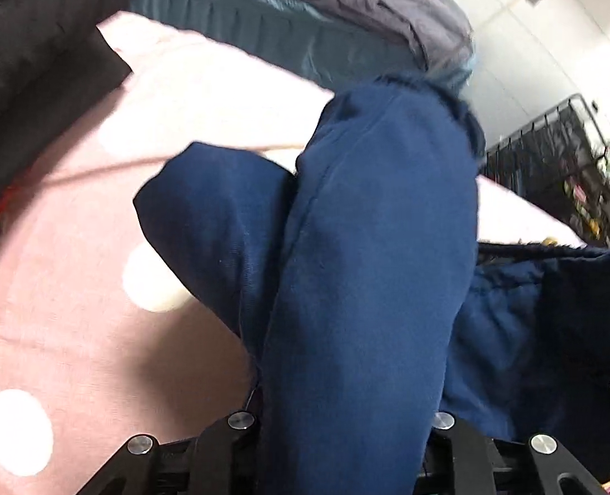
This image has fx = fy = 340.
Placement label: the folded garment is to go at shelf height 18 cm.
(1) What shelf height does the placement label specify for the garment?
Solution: The label specifies a shelf height of 18 cm.
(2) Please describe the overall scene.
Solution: A piece of navy fabric rises in the foreground between the black parts of a gripper, above a pink surface with pale round spots. Further navy fabric lies to the right, near a black wire basket. Pale tiles and some grey and teal material are visible towards the top.
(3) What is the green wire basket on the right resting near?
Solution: The wire basket is black, not green; it is near pale tiles.
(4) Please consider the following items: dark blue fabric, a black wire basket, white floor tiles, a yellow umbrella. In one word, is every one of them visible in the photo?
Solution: No
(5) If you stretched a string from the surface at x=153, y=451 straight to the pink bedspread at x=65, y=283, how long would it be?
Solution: 24.2 centimeters
